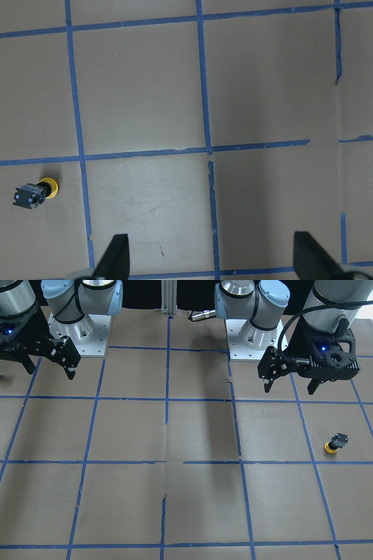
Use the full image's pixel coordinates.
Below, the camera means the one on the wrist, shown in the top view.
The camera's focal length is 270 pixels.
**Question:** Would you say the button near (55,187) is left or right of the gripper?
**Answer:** left

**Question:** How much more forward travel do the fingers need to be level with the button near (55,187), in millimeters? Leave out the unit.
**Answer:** 343

